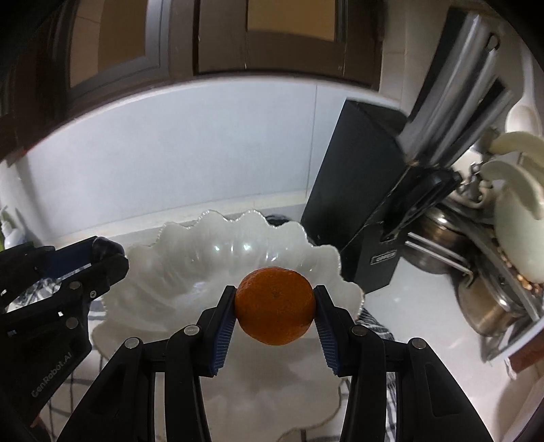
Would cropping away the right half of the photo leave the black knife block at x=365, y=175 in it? no
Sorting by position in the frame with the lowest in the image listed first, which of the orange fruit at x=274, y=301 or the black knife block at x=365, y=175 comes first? the orange fruit
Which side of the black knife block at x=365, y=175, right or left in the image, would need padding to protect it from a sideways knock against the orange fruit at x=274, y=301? left
